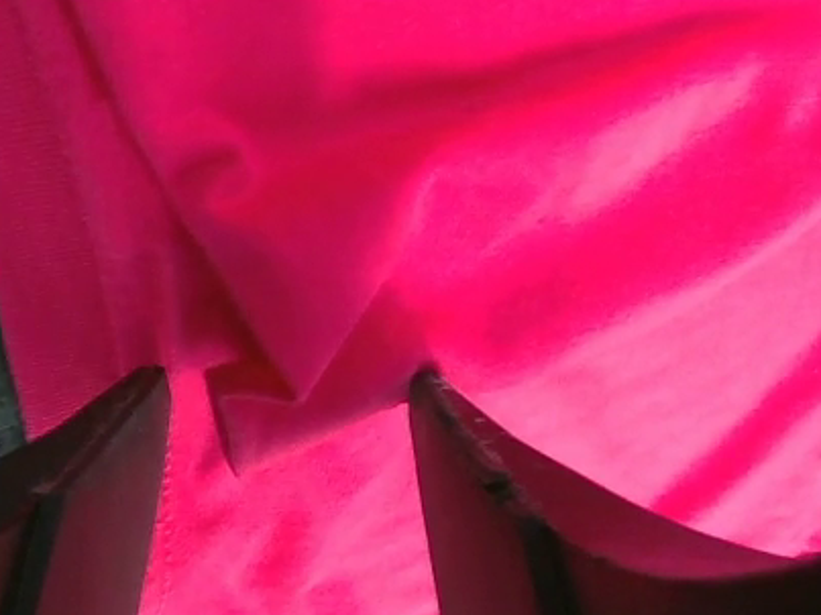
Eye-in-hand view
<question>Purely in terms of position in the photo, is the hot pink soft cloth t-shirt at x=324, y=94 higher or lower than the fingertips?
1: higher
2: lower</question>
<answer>1</answer>
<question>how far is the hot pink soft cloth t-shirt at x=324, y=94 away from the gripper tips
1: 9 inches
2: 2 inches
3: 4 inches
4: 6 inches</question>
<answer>2</answer>
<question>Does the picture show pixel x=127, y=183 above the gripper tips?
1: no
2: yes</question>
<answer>2</answer>
